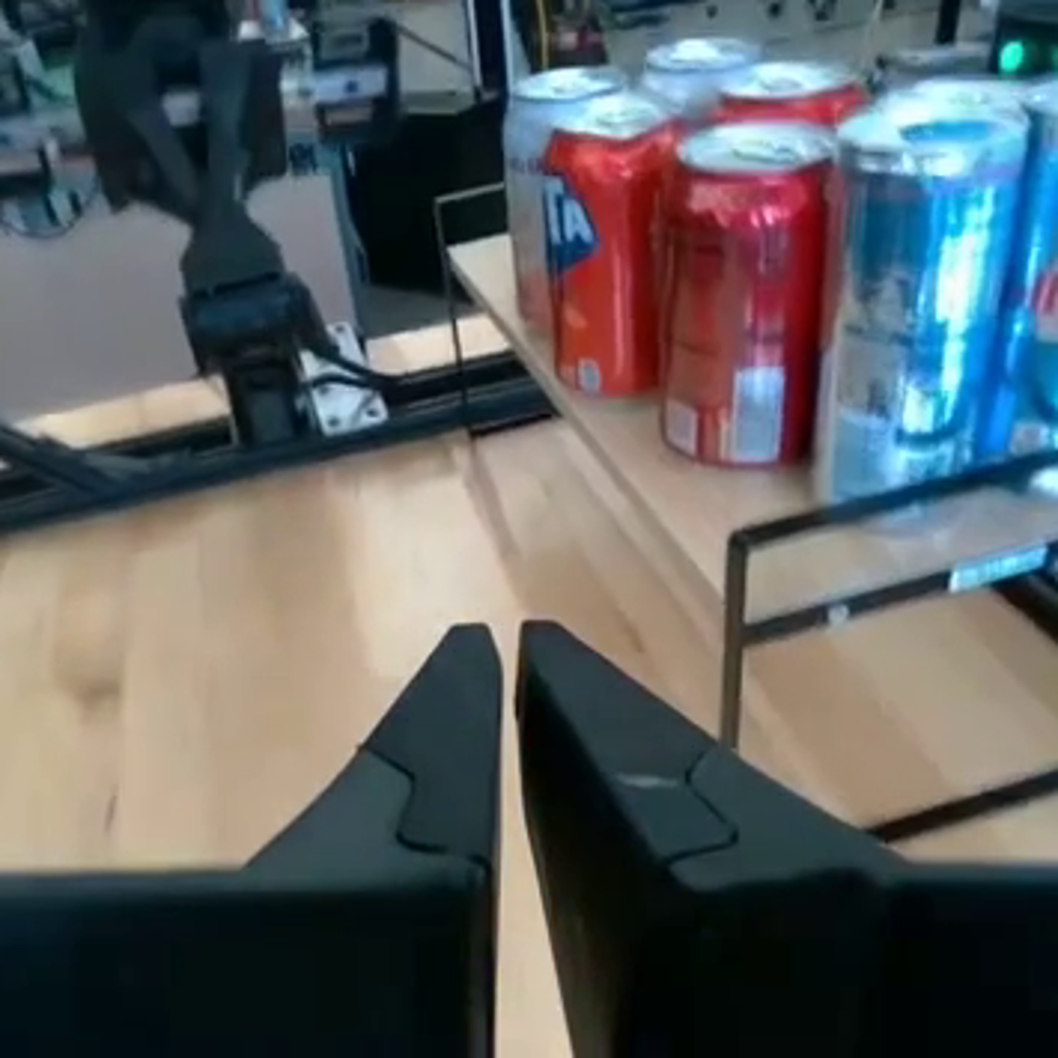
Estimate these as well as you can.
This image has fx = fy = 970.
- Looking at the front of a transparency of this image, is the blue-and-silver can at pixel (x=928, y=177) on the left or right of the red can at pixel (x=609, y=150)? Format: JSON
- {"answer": "right"}
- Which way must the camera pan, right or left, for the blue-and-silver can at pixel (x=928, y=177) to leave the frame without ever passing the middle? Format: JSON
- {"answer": "left"}
